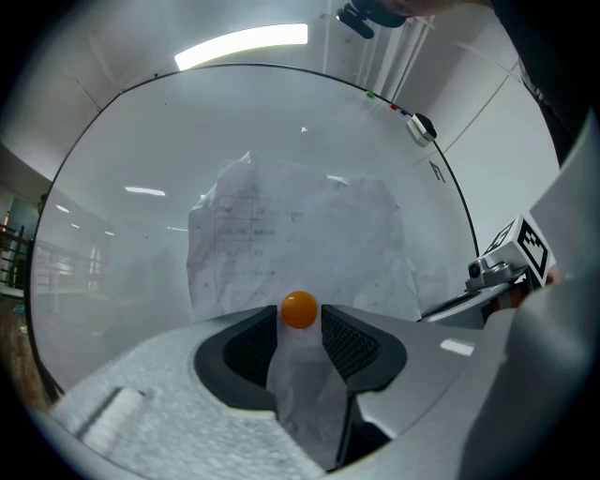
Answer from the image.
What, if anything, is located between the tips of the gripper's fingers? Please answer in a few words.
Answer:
A small orange ball
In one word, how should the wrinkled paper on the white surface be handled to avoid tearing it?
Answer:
Gently
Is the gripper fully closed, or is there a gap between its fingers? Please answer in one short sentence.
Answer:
The gripper is partly open, with a gap between its fingers.
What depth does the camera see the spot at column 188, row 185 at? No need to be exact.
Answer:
It's about 12 cm away.
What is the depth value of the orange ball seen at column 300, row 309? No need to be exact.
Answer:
It's about 10 cm away.
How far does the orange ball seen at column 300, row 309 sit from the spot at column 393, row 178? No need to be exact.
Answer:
They're about 23 cm apart.
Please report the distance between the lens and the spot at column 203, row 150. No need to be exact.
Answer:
Roughly 14 cm.
